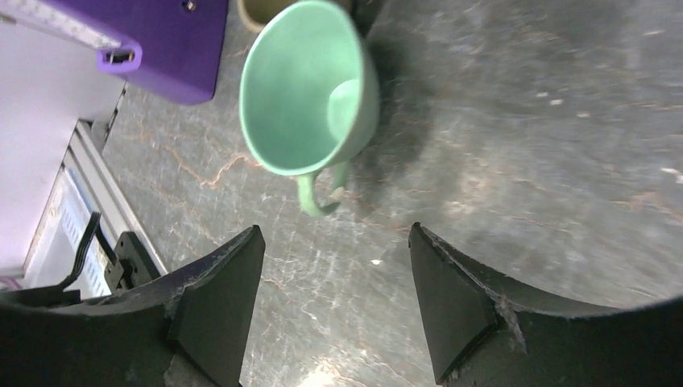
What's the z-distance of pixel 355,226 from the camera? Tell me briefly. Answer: 23.1 cm from the camera.
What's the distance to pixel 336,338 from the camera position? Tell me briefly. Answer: Around 23.4 cm.
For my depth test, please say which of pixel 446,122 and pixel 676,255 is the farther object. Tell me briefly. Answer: My answer is pixel 446,122.
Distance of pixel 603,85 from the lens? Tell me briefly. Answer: Roughly 16.3 cm.
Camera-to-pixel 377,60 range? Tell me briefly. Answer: About 23.0 cm.
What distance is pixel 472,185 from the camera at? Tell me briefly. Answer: I'd say 19.3 cm.
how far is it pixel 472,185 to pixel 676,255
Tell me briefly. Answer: The distance is about 8.8 cm.
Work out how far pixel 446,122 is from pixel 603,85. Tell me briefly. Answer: About 7.5 cm, straight-line.
